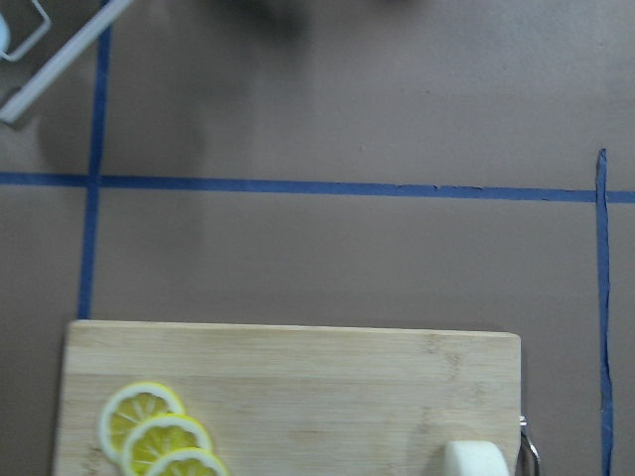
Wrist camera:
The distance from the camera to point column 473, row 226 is 37 centimetres.
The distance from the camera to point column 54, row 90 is 36 centimetres.
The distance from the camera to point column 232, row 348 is 34 centimetres.
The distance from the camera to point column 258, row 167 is 36 centimetres.
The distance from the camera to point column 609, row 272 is 37 centimetres.
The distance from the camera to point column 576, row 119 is 38 centimetres.
